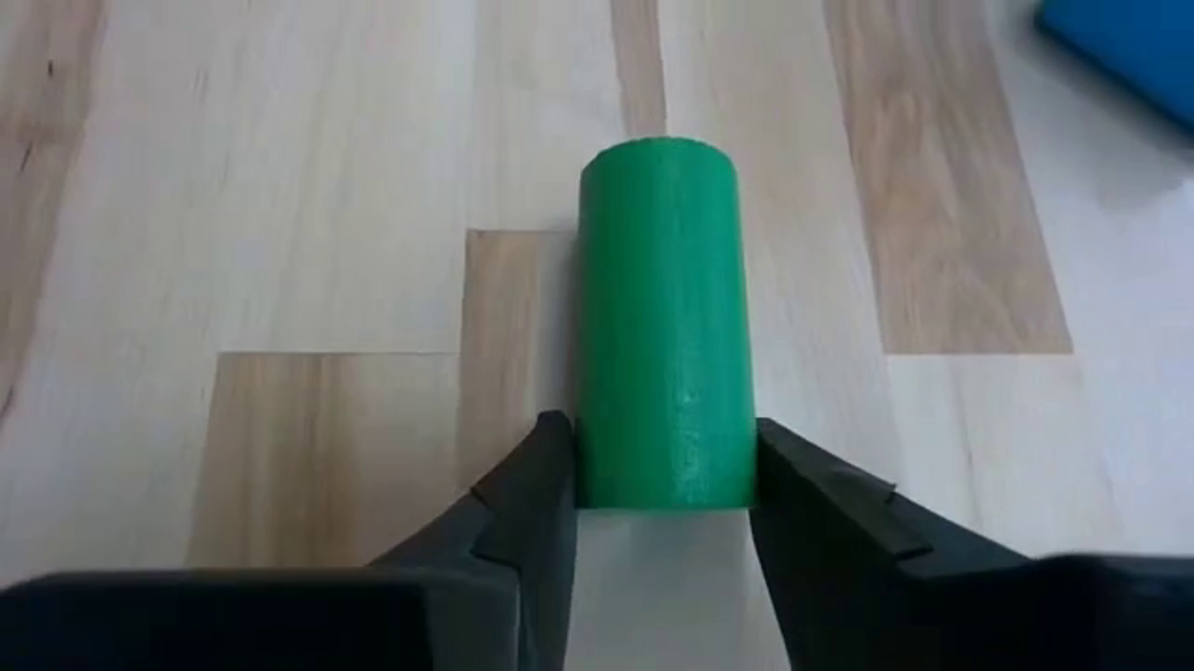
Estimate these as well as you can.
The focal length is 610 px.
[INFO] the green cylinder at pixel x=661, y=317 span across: 3 centimeters.
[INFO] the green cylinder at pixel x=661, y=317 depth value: 9 centimeters.
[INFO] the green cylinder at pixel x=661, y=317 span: 6 centimeters.
